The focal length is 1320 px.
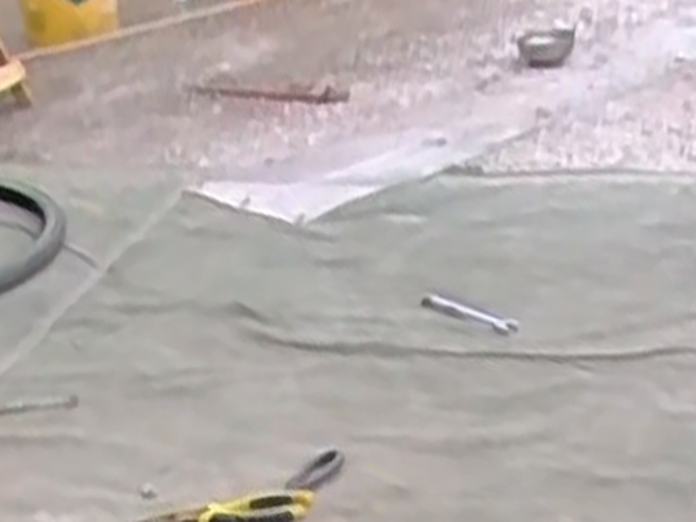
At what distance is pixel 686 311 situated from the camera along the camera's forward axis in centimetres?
170.9

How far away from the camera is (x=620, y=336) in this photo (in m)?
1.684

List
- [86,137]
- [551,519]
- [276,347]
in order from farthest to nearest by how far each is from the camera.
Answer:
[86,137] > [276,347] > [551,519]

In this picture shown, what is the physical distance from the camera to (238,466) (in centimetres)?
148.3

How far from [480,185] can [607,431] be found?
3.050 ft

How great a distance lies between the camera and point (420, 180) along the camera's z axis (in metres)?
2.372

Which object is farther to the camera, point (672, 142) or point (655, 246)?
point (672, 142)

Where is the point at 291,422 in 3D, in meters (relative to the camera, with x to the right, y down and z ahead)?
(-0.066, 0.189, 1.557)

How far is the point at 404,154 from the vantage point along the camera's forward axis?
2533 millimetres

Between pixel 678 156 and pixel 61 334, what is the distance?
1073 mm

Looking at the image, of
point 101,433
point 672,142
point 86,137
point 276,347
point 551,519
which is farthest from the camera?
point 86,137

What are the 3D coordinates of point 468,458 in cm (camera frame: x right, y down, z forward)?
(12.8, 21.0, 143.0)

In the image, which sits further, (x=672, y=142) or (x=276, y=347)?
(x=672, y=142)

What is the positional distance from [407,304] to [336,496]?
0.486 m

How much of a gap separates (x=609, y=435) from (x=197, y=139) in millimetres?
1445

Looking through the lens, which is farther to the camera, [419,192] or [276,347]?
[419,192]

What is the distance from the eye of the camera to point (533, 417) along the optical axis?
5.036 ft

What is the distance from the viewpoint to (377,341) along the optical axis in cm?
172.9

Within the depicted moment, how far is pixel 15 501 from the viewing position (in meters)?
1.422

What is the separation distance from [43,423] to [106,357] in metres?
0.165

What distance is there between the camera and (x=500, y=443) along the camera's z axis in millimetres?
1467

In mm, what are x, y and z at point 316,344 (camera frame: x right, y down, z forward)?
(-42, 110, 1746)

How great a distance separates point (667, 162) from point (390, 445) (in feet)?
3.142
